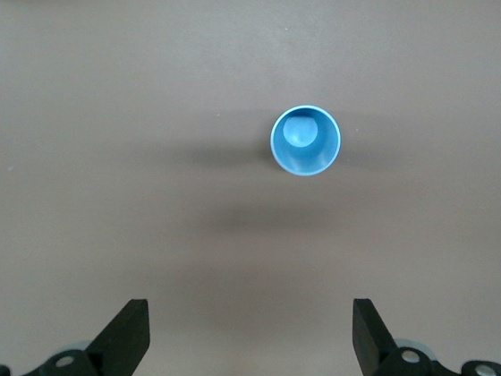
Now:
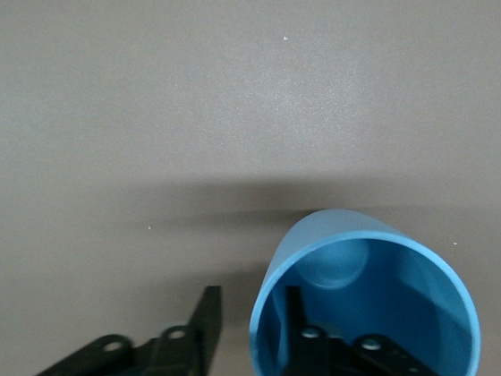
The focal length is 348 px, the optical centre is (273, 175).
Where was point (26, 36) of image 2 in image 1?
[165, 10]
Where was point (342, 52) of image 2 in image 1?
[310, 27]
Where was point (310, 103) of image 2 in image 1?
[295, 50]
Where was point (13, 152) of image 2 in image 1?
[156, 66]
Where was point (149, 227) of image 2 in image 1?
[219, 105]
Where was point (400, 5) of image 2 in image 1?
[338, 7]
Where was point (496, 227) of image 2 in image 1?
[374, 113]
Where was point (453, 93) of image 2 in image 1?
[359, 49]
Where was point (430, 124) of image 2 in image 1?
[348, 63]
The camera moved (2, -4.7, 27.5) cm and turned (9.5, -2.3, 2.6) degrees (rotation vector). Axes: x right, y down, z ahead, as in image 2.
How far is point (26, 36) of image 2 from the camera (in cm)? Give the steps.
In image 1: (165, 10)
Lens distortion: small
Corrected for the turn = (165, 10) rotated by (-9.5, 2.3, -2.6) degrees = (180, 82)
Parallax in x = 180 − 26 = 154 px
Pixels from centre = 180 − 273 = -93 px
Depth = (focal length × move right − pixels from centre × move ahead) ÷ parallax = (348 × 2 − (-93) × 27.5) ÷ 154 = (696 − (-2557.5)) ÷ 154 = 3253.5 ÷ 154 = 21.1 cm
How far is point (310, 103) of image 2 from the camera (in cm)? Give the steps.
In image 1: (295, 50)
Lens distortion: small
Corrected for the turn = (295, 50) rotated by (-9.5, 2.3, -2.6) degrees = (304, 111)
Parallax in y = 111 − 103 = 8 px, too small to triangulate
Estimated depth ≈ 21.0 cm
